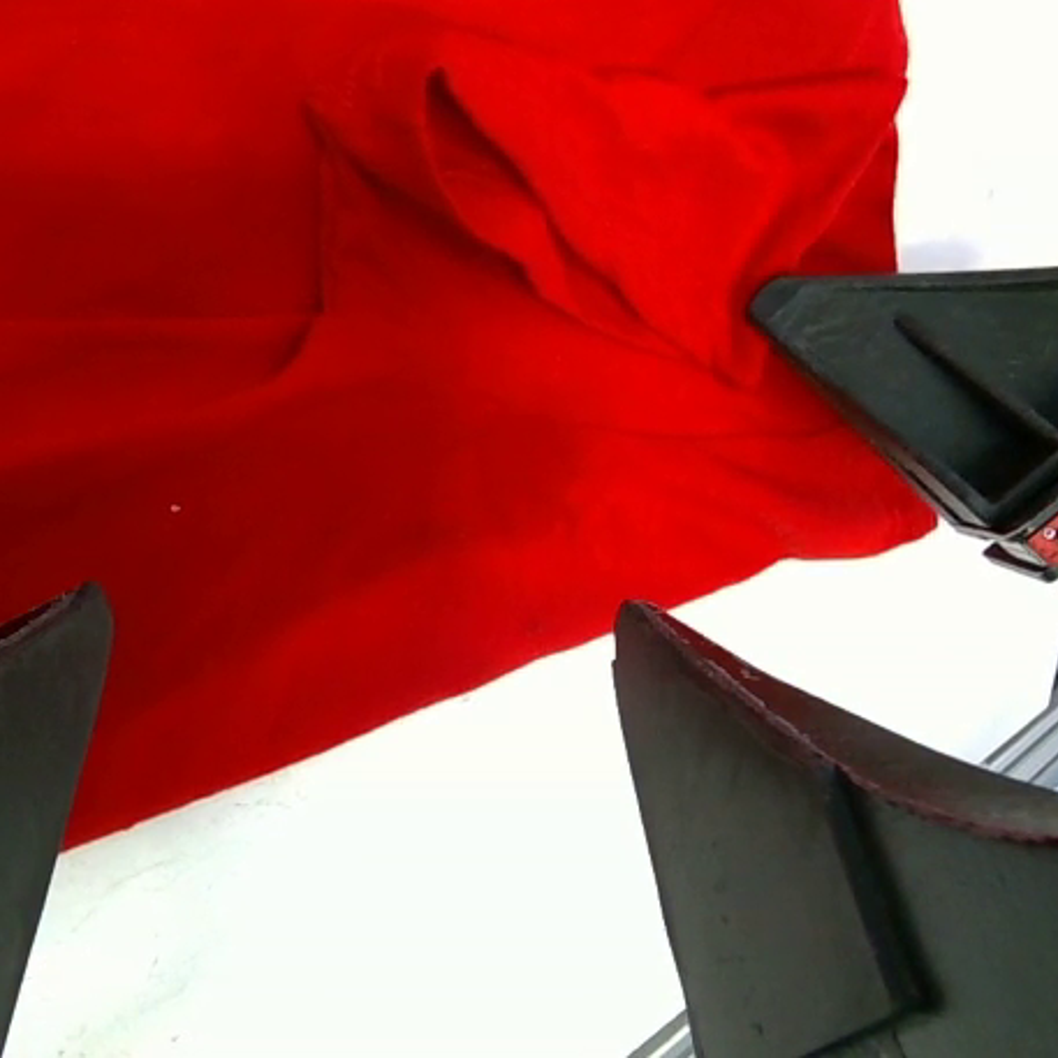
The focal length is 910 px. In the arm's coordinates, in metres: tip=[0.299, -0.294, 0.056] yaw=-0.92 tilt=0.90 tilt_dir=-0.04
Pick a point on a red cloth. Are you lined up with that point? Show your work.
Red cloth: pixel (288, 292)
Where the gripper would land if lowered vertically: (240, 559)
Offset right in the picture: about 0.012 m
Offset up in the picture: about 0.052 m
Picture right, in the arm's axes = (cos(yaw), sin(yaw)) = (cos(-0.92), sin(-0.92)) = (0.606, -0.796)
Picture up, in the arm's axes = (-sin(yaw), cos(yaw)) = (0.796, 0.606)
Move = offset right * picture right + offset up * picture up = 0.012 * (0.606, -0.796) + 0.052 * (0.796, 0.606) = (0.049, 0.022) m
Target = tip + move = (0.299, -0.294) + (0.049, 0.022) = (0.348, -0.272) m
Distance to move = sqrt(0.049^2 + 0.022^2) = 0.054 m
Lined up (within 0.02 m)? 0.054 >= 0.02, so no
